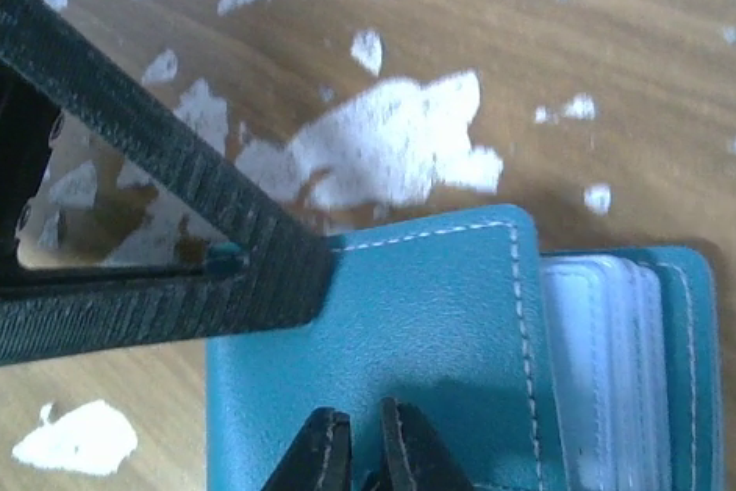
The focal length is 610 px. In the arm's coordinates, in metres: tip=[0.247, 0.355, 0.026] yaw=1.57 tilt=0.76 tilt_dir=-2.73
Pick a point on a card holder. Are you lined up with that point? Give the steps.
Card holder: pixel (435, 319)
Where the gripper would land if lowered vertically: (366, 442)
Gap right in the image ~ 0.011 m
Gap up in the image ~ 0.019 m
Image right, in the arm's axes = (cos(yaw), sin(yaw)) = (cos(1.57), sin(1.57)) = (0.001, 1.000)
Image up, in the arm's axes = (-sin(yaw), cos(yaw)) = (-1.000, 0.001)
Move = gap right * image right + gap up * image up = 0.011 * (0.001, 1.000) + 0.019 * (-1.000, 0.001) = (-0.019, 0.011) m
New position = tip + move = (0.247, 0.355) + (-0.019, 0.011) = (0.228, 0.366) m
Distance to move = sqrt((-0.019)**2 + 0.011**2) = 0.022 m
Lined up (within 0.02 m)? 0.022 >= 0.02, so no
